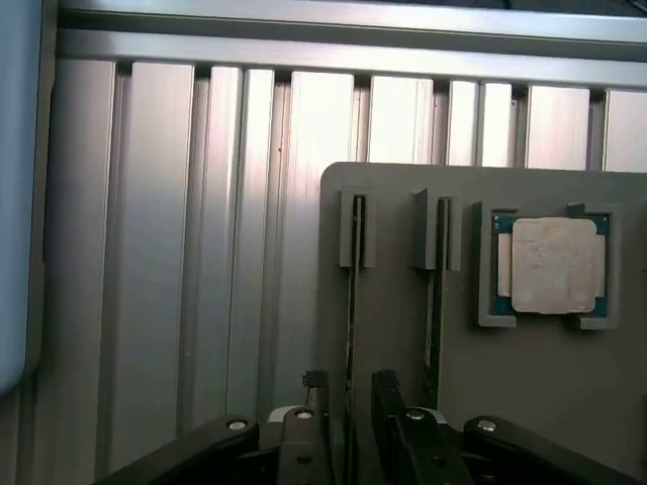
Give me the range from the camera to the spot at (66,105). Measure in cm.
19.7 cm
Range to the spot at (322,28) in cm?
19.9 cm
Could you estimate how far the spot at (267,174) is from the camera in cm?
20.0 cm
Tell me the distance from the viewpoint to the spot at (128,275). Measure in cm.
19.6 cm
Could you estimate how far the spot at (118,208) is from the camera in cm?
19.8 cm
